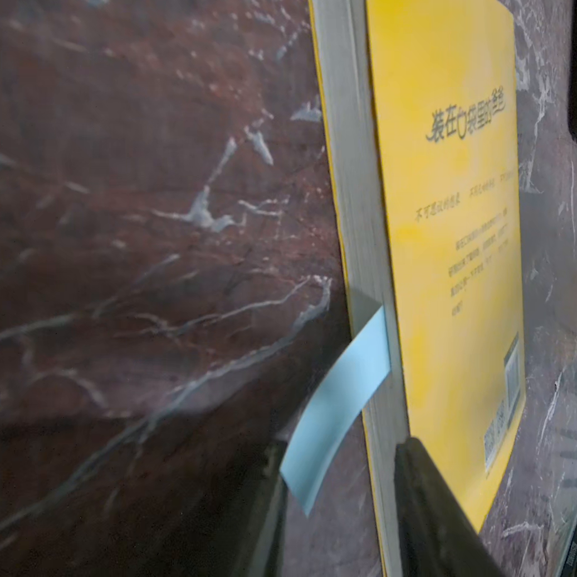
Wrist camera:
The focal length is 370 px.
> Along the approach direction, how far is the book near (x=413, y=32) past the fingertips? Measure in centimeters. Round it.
6 centimeters
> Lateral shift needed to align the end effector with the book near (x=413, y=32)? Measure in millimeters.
22 millimeters to the right
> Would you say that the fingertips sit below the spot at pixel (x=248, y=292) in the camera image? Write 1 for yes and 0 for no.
1
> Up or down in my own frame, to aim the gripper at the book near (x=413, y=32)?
up
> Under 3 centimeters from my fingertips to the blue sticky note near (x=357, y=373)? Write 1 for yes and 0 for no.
1
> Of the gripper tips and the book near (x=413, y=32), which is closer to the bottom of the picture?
the gripper tips
